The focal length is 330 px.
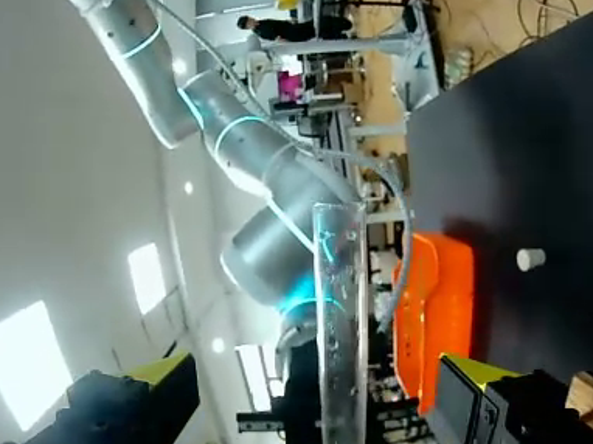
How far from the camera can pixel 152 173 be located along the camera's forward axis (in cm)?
358.2

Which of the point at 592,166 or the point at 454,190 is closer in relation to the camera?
the point at 592,166

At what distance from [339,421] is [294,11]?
5.83 metres

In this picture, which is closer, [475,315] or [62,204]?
[475,315]

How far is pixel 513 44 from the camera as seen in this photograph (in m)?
1.07

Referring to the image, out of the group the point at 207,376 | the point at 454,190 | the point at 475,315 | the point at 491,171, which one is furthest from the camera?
the point at 207,376

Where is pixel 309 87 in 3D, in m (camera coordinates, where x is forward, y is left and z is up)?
(4.238, -0.163, 1.833)

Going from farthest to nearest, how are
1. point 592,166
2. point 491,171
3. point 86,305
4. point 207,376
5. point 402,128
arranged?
point 207,376 → point 86,305 → point 402,128 → point 491,171 → point 592,166

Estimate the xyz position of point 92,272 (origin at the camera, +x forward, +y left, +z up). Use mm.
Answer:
(2196, 1596, -370)

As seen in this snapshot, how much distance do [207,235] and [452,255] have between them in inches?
195.63

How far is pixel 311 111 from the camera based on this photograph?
478.7 centimetres

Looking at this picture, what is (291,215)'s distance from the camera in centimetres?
36.6

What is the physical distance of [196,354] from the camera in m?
3.91

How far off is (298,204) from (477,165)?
9.75 inches

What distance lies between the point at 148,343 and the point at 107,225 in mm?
1210

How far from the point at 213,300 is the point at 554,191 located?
199.88 inches

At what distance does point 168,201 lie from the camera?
3.74m

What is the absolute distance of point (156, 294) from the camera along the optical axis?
3.17 metres

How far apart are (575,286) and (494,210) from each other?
0.534 ft

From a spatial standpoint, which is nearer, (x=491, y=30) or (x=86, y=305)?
(x=491, y=30)

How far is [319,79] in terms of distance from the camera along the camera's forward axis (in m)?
4.12

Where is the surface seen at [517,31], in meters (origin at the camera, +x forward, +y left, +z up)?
(1.008, -0.932, 0.843)

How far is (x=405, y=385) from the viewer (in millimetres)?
535
